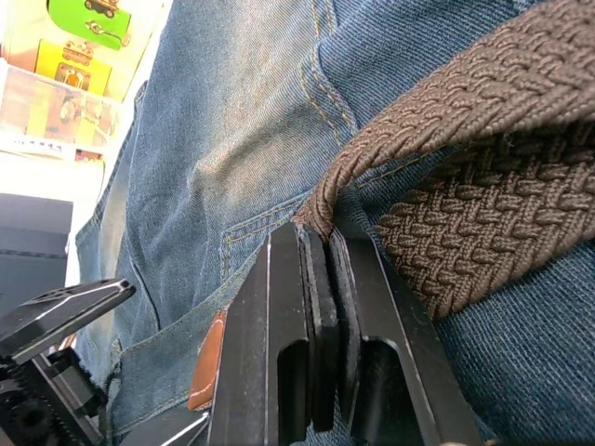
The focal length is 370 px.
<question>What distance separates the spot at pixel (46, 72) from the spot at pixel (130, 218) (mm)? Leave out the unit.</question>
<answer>296</answer>
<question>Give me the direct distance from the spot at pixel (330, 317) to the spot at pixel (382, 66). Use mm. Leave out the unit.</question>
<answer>74</answer>
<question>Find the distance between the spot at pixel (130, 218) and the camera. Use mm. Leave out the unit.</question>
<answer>250</answer>
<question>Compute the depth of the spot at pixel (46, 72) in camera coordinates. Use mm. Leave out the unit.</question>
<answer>419</answer>
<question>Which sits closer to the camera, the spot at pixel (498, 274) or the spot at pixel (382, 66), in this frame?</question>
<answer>spot at pixel (498, 274)</answer>
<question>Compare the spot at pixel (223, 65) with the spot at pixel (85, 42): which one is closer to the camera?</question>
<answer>spot at pixel (223, 65)</answer>
